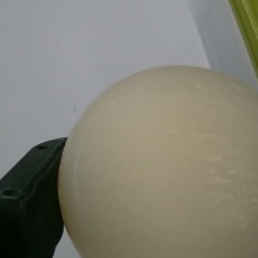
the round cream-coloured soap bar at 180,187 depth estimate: 7 cm
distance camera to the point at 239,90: 8 cm
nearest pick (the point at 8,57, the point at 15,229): the point at 15,229
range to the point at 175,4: 19 cm
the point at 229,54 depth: 18 cm
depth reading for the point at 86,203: 7 cm
